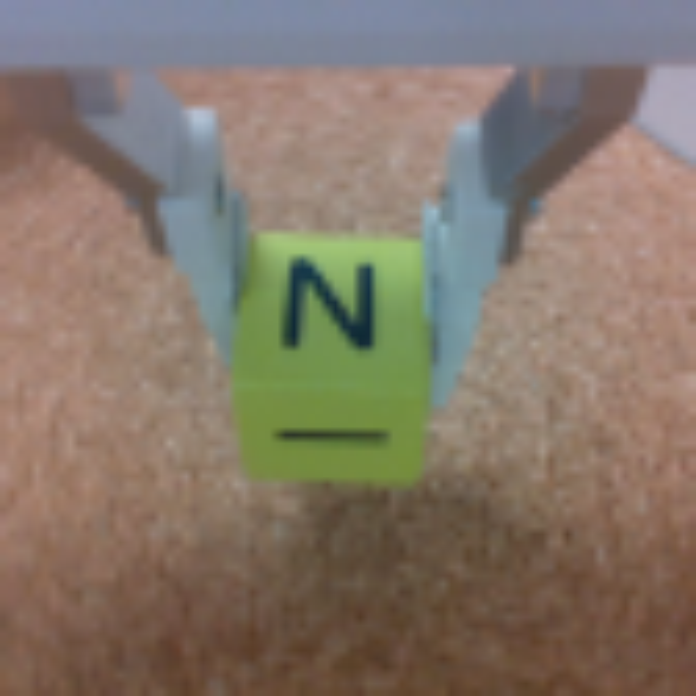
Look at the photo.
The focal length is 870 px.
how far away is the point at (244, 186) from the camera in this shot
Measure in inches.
The point at (244, 186) sits about 11.4 inches away.
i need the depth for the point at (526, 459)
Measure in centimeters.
22.0 centimeters or so.
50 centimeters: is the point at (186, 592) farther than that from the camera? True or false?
false
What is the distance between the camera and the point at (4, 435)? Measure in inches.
9.2 inches or so.
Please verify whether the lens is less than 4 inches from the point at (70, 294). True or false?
false
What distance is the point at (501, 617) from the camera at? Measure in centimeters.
Roughly 19.5 centimeters from the viewpoint.
